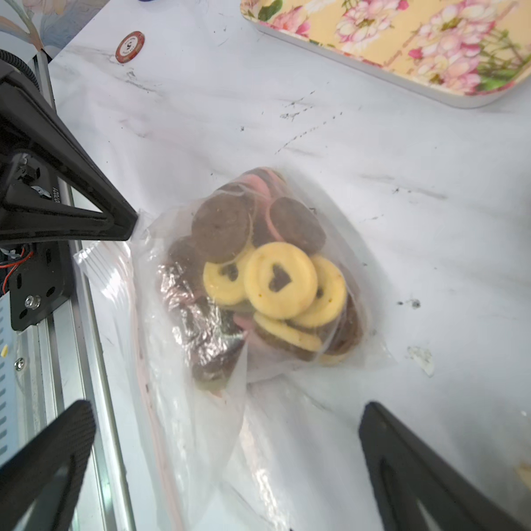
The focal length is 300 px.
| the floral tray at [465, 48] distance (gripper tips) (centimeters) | 22 |
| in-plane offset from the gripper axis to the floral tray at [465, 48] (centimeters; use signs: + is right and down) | (13, -11) |
